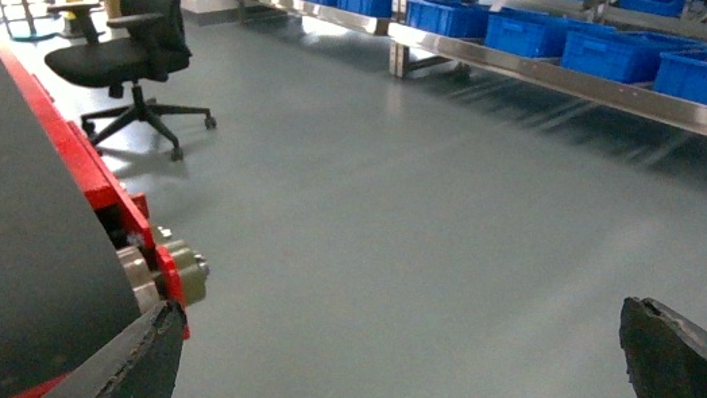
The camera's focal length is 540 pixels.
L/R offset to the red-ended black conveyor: left by 28 centimeters
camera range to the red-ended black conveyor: 45 centimeters
